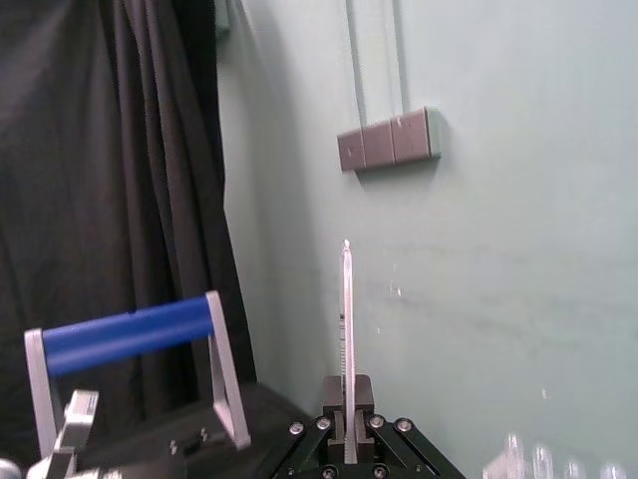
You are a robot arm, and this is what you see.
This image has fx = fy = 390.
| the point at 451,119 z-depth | 722 mm. |
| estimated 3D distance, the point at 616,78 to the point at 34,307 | 1475 mm. |
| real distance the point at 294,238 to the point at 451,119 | 641 mm. |
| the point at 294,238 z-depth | 1234 mm. |
